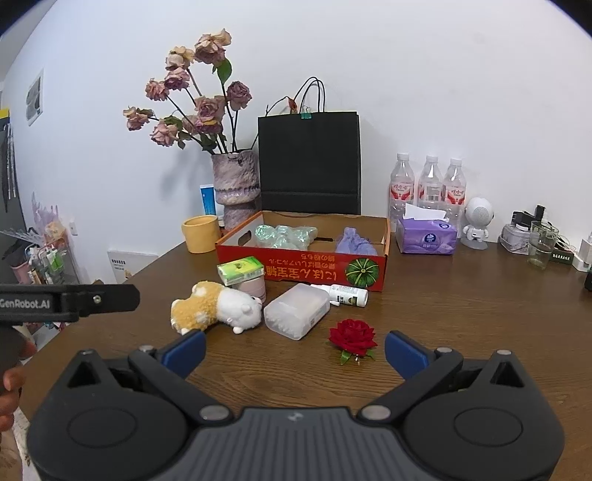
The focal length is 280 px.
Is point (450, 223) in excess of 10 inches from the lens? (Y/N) Y
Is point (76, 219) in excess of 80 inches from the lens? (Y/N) N
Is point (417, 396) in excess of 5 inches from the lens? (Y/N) N
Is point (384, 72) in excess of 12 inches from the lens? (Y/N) Y
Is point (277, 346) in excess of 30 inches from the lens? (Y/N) N
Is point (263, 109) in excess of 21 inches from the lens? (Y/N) Y
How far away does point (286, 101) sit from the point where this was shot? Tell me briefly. Depth: 27 inches.
